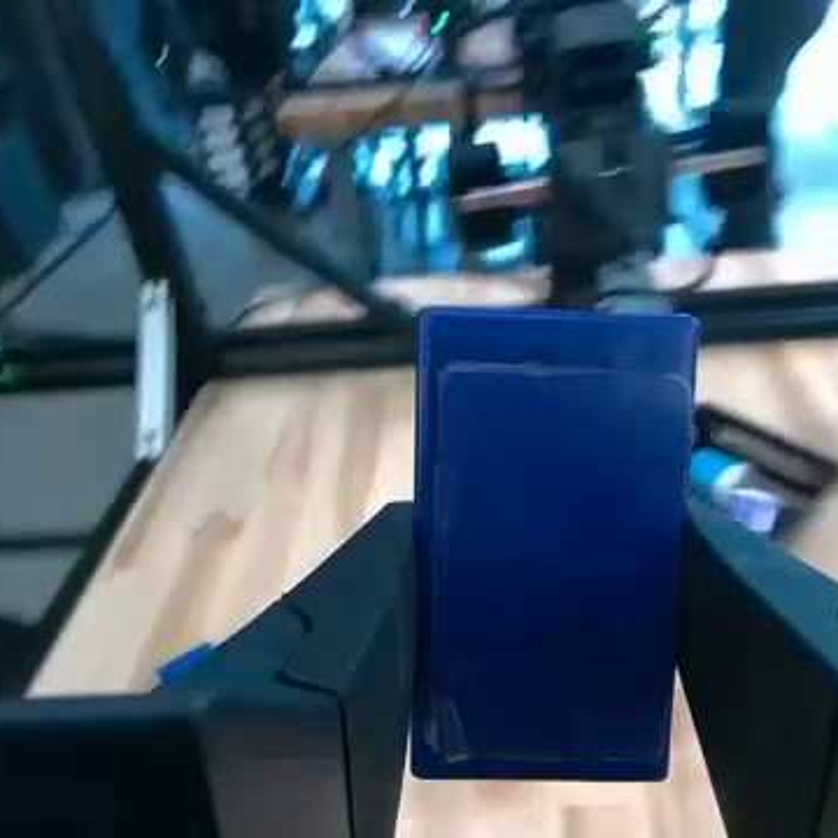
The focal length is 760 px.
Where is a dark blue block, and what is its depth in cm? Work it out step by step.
Position in the image: (557, 387)
Endpoints: (539, 779), (560, 313)
Apparent size = sqrt((560 - 539)**2 + (779 - 313)**2) = 466 px
Physical size ~ 6.0 cm
Depth = focal length * physical size / apparent size = 760 * 6.0 / 466 = 9.8 cm
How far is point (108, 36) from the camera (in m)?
0.547
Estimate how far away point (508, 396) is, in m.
0.096
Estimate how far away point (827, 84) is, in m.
3.498
